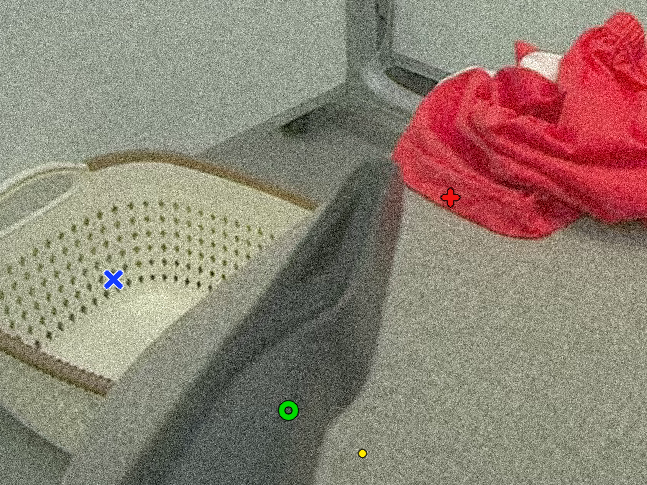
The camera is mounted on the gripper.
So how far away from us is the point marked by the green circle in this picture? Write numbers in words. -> Seventy-seven millimetres
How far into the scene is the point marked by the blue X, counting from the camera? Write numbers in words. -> Eight hundred three millimetres
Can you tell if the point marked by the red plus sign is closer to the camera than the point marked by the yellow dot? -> No
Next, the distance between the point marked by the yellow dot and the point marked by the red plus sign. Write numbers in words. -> One hundred thirty-two millimetres
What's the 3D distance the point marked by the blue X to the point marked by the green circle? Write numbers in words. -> Seven hundred fifty-one millimetres
